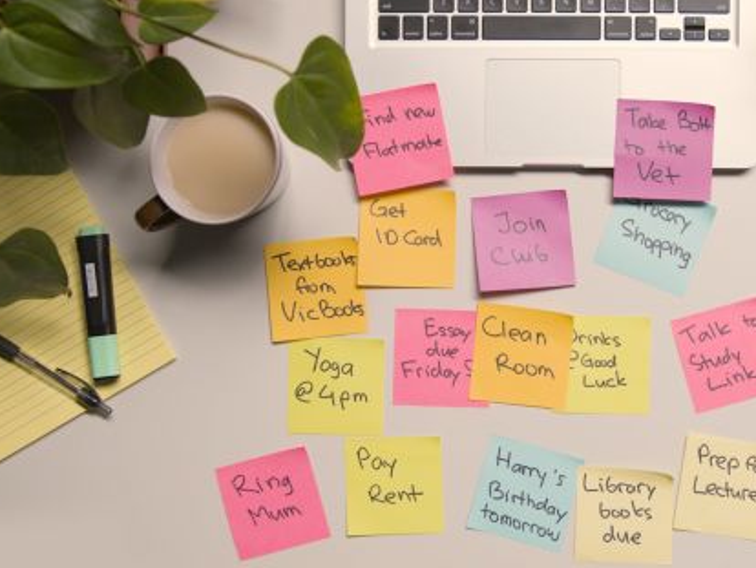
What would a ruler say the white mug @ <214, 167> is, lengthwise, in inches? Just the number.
4.8
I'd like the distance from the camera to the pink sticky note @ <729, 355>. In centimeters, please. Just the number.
94.4
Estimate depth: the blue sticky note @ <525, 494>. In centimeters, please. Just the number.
93.8
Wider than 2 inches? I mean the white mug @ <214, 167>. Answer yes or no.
yes
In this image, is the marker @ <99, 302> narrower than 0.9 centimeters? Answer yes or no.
no
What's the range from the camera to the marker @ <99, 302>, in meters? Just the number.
0.937
